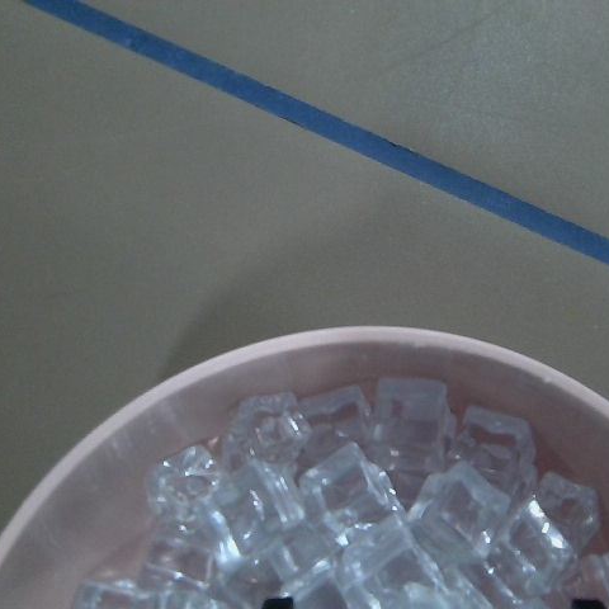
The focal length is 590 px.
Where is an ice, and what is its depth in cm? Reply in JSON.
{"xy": [566, 501], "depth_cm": 18.8}
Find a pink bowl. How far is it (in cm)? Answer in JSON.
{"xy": [84, 514], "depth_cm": 15.8}
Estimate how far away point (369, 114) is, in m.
0.247
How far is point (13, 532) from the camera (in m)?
0.136
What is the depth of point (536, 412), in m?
0.170
